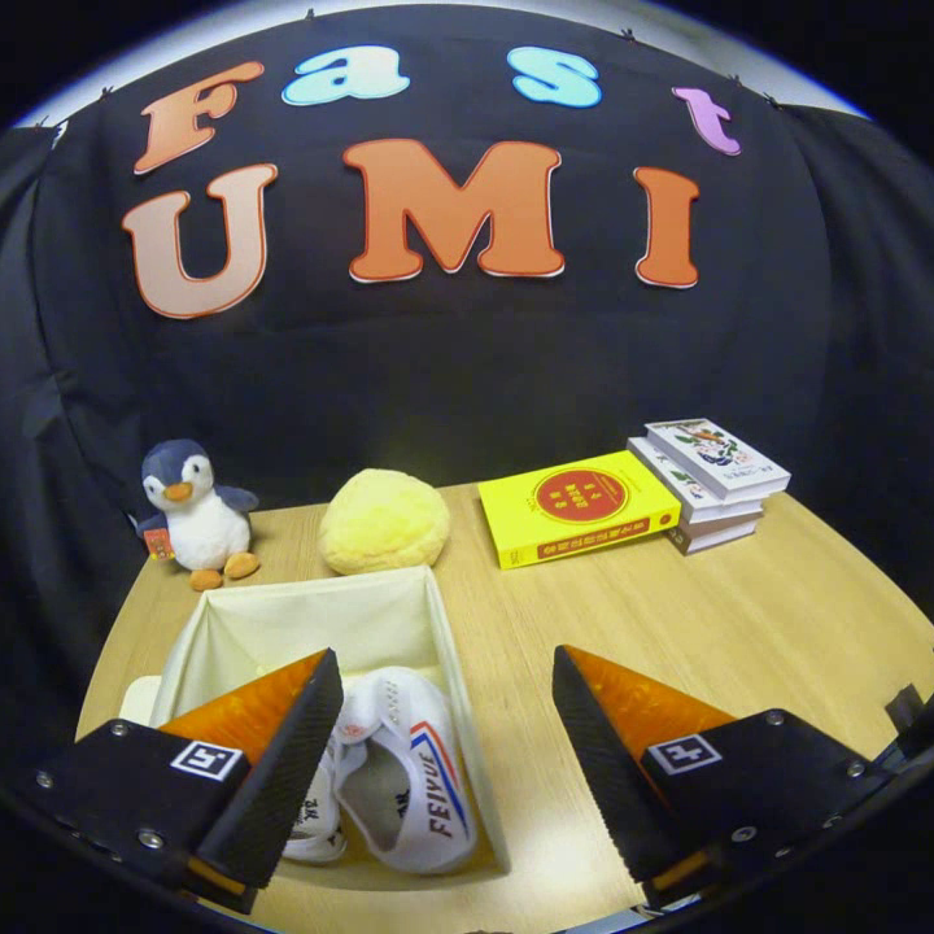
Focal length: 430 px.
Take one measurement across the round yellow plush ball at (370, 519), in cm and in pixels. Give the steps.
Actual span ≈ 16.3 cm
Opposite edges: (319, 526), (448, 510)
Apparent span = √((448 - 319)² + (526 - 510)²) = 130 px
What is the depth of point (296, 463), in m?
0.78
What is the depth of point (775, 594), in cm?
41.9
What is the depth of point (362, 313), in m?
0.64
